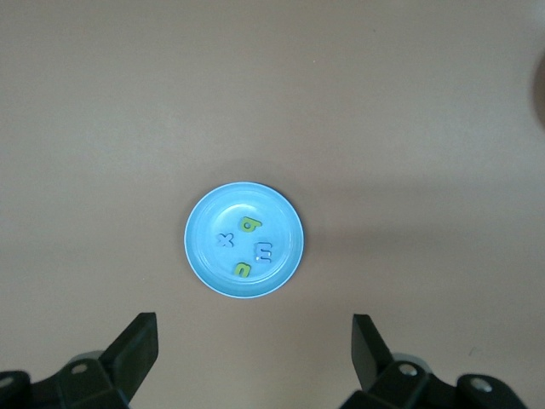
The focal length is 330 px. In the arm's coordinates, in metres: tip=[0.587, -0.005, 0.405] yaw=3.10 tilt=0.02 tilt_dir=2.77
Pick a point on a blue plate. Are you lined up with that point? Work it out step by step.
Blue plate: pixel (244, 240)
Where the gripper would land: (265, 222)
Offset right in the picture: about -0.037 m
Offset up in the picture: about -0.033 m
Picture right, in the arm's axes = (cos(yaw), sin(yaw)) = (cos(3.10), sin(3.10)) = (-0.999, 0.042)
Picture up, in the arm's axes = (-sin(yaw), cos(yaw)) = (-0.042, -0.999)
Move = offset right * picture right + offset up * picture up = -0.037 * (-0.999, 0.042) + (-0.033) * (-0.042, -0.999) = (0.038, 0.031) m
Target = tip + move = (0.587, -0.005) + (0.038, 0.031) = (0.625, 0.026) m
Distance to move = sqrt(0.038^2 + 0.031^2) = 0.049 m
Lined up (within 0.02 m)? 0.049 >= 0.02, so no
